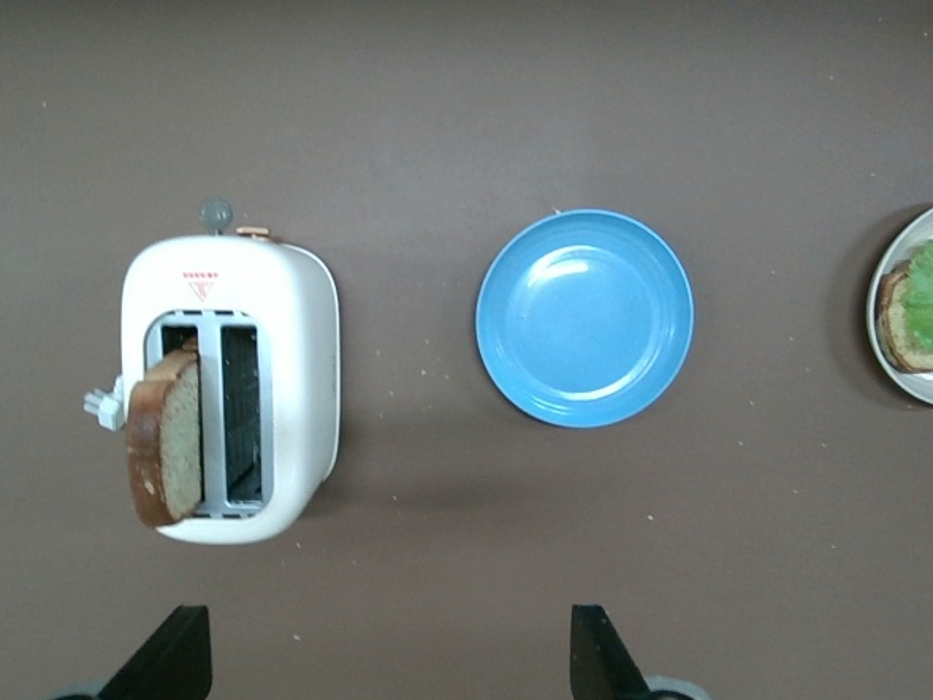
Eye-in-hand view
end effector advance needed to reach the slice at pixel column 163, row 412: 20 centimeters
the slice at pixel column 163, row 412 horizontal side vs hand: Left
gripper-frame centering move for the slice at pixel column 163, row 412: 15 centimeters to the left, 3 centimeters up
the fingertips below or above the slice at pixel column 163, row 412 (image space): Below
